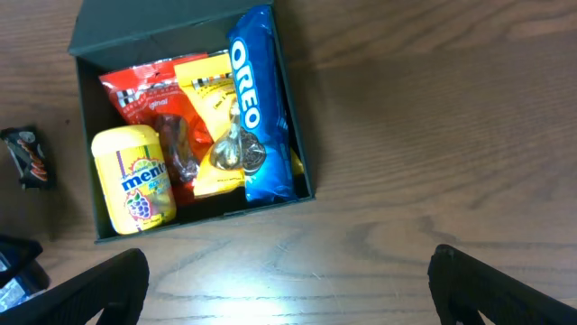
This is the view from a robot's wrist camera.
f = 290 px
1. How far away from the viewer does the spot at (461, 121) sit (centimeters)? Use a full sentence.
Measured from the camera, the spot at (461, 121) is 31.6 cm away.
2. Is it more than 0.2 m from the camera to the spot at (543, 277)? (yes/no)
yes
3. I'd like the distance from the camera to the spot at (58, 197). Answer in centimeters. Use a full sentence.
The camera is separated from the spot at (58, 197) by 34.5 cm.
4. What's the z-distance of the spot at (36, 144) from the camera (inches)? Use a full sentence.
The spot at (36, 144) sits 13.5 in from the camera.
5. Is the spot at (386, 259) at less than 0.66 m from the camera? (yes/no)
yes
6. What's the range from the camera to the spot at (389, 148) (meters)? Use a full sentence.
Looking through the camera, the spot at (389, 148) is about 0.320 m away.
